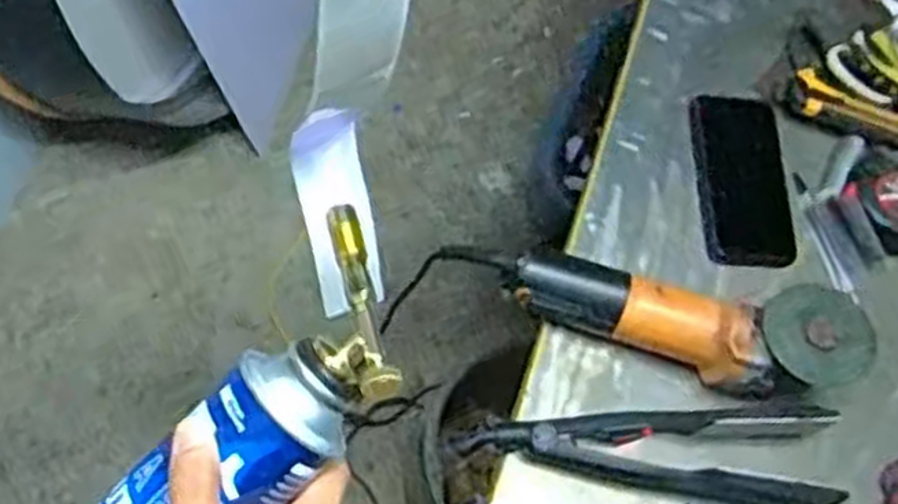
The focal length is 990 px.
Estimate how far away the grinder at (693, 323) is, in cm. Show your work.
Opposite edges: (518, 298), (877, 341)
Real size: about 29.6 cm
Apparent size = sqrt((877 - 518)^2 + (341 - 298)^2) = 362 px
Depth = focal length * real size / apparent size = 990 * 29.6 / 362 = 81.0 cm
